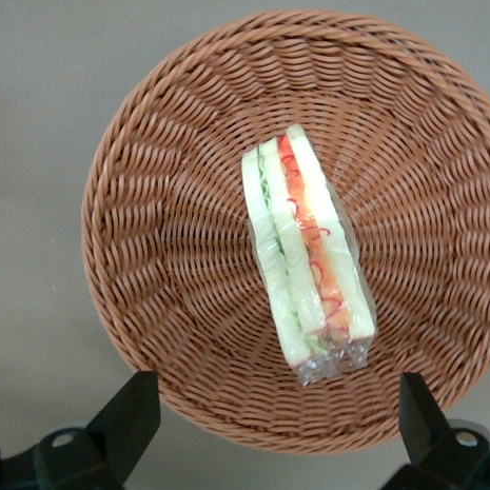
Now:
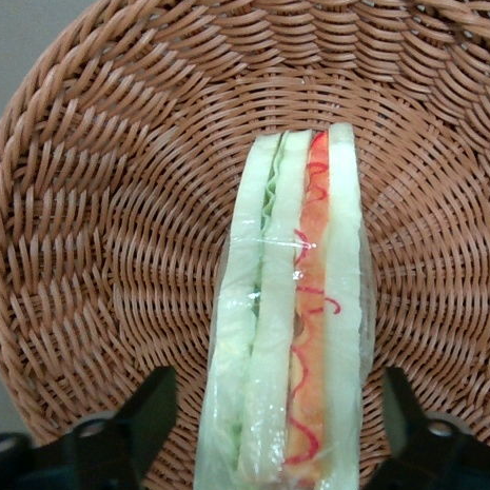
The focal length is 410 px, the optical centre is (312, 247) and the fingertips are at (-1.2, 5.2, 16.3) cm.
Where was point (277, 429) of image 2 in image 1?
[316, 304]
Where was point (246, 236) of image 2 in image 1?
[259, 214]
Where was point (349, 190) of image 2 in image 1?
[311, 163]
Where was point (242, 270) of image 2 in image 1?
[265, 232]
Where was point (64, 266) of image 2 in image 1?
[147, 289]
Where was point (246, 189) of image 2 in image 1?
[248, 188]
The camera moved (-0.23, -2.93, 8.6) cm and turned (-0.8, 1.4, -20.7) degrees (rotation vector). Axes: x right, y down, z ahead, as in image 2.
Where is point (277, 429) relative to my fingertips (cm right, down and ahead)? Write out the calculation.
In image 1: (316, 304)
Lens distortion: small
Without the rotation = (316, 304) rotated by (0.8, -1.4, 20.7) degrees = (287, 294)
Shift in y = 294 - 429 = -135 px
Pixels from centre = 294 - 247 = 47 px
Depth = (focal length × move down - pixels from centre × move ahead) / shift = (410 × (-2.93) - 47 × 8.6) / (-135) = (-1201.3 - 404.2) / (-135) = -1605.5 / (-135) = 11.9 cm
Right of the camera = (x - centre x) × depth / focal length = (277 - 312) × 11.9 / 410 = -1.0 cm
Down from the camera = (y - centre y) × depth / focal length = (429 - 247) × 11.9 / 410 = 5.3 cm
From the fingertips = (right, down, depth) - fingertips = (-1.0, 5.3, 11.9) - (-1.2, 5.2, 16.3) = (0.2, 0.1, -4.4) cm
Between the fingers? maybe
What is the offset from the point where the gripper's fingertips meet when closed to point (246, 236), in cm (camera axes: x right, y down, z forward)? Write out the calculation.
In image 1: (259, 214)
Lens distortion: small
Without the rotation = (259, 214) rotated by (0.8, -1.4, 20.7) degrees = (265, 190)
Shift in y = 190 - 236 = -46 px
Pixels from centre = 190 - 247 = -57 px
Depth = (focal length × move down - pixels from centre × move ahead) / shift = (410 × (-2.93) - (-57) × 8.6) / (-46) = (-1201.3 - (-490.2)) / (-46) = -711.1 / (-46) = 15.5 cm
Right of the camera = (x - centre x) × depth / focal length = (246 - 312) × 15.5 / 410 = -2.5 cm
Down from the camera = (y - centre y) × depth / focal length = (236 - 247) × 15.5 / 410 = -0.4 cm
From the fingertips = (right, down, depth) - fingertips = (-2.5, -0.4, 15.5) - (-1.2, 5.2, 16.3) = (-1.3, -5.6, -0.8) cm
Between the fingers? no
